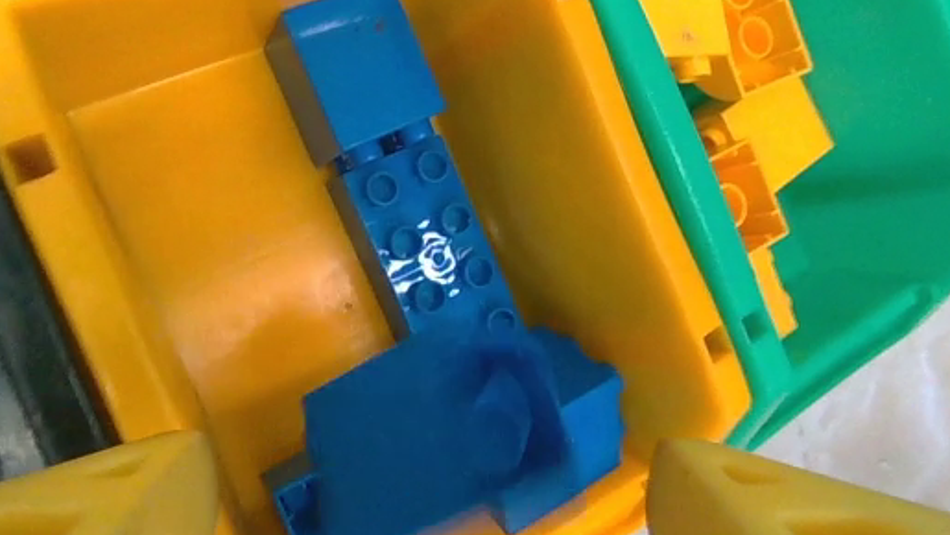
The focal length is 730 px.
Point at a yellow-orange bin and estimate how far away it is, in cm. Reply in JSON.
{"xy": [203, 266], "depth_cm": 19.7}
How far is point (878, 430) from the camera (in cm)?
28.5
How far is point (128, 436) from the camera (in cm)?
11.8
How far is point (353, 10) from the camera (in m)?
0.186
